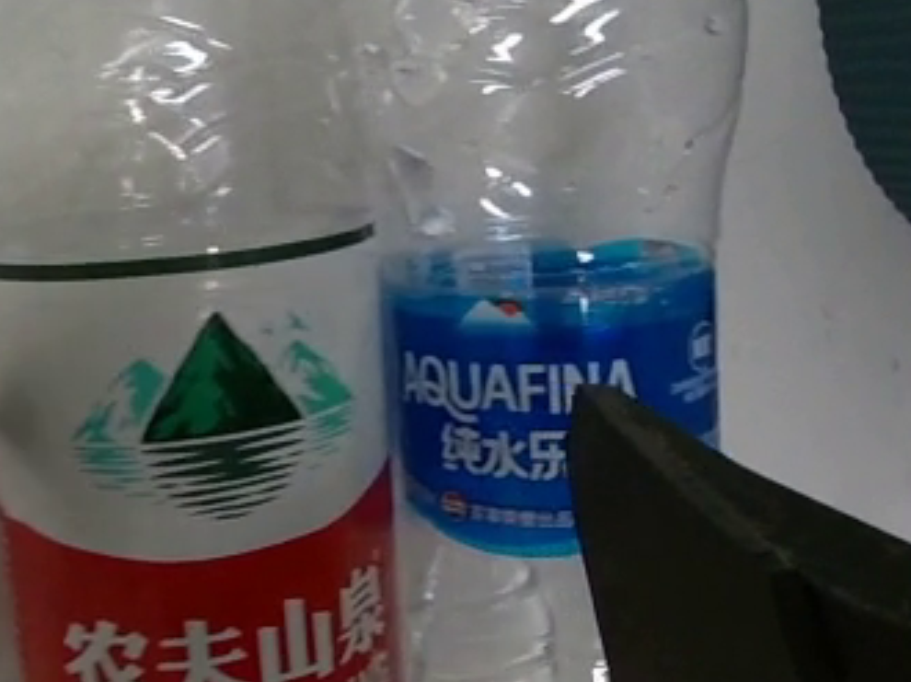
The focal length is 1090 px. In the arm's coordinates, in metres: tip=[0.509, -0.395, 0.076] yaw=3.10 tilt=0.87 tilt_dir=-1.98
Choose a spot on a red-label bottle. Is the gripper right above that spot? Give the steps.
Red-label bottle: pixel (191, 440)
Where the gripper would land: (268, 405)
Offset right in the image ~ -0.011 m
Offset up in the image ~ -0.004 m
Image right, in the arm's axes = (cos(yaw), sin(yaw)) = (cos(3.10), sin(3.10)) = (-0.999, 0.042)
Image up, in the arm's axes = (-sin(yaw), cos(yaw)) = (-0.042, -0.999)
Move = offset right * image right + offset up * image up = -0.011 * (-0.999, 0.042) + (-0.004) * (-0.042, -0.999) = (0.011, 0.004) m
New position = tip + move = (0.509, -0.395) + (0.011, 0.004) = (0.520, -0.391) m
Distance to move = sqrt(0.011**2 + 0.004**2) = 0.012 m
Lined up (within 0.02 m)? 0.012 < 0.02, so yes
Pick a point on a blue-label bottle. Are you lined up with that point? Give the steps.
Blue-label bottle: pixel (550, 302)
Where the gripper would land: (268, 405)
Offset right in the image ~ 0.052 m
Offset up in the image ~ 0.011 m
Image right, in the arm's axes = (cos(yaw), sin(yaw)) = (cos(3.10), sin(3.10)) = (-0.999, 0.042)
Image up, in the arm's axes = (-sin(yaw), cos(yaw)) = (-0.042, -0.999)
Move = offset right * image right + offset up * image up = 0.052 * (-0.999, 0.042) + 0.011 * (-0.042, -0.999) = (-0.052, -0.009) m
New position = tip + move = (0.509, -0.395) + (-0.052, -0.009) = (0.457, -0.404) m
Distance to move = sqrt((-0.052)**2 + (-0.009)**2) = 0.053 m
Lined up (within 0.02 m)? 0.053 >= 0.02, so no
